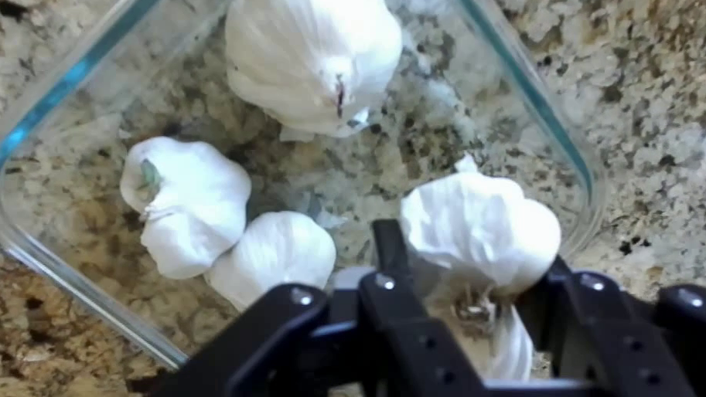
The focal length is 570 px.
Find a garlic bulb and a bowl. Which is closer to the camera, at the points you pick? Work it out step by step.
Garlic bulb: pixel (198, 183), depth ≈ 20.4 cm
Bowl: pixel (136, 89), depth ≈ 22.6 cm
Depths: 20.4 < 22.6
Closer: garlic bulb
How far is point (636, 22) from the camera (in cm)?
24.1
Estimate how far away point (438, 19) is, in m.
0.231
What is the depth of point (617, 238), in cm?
28.2
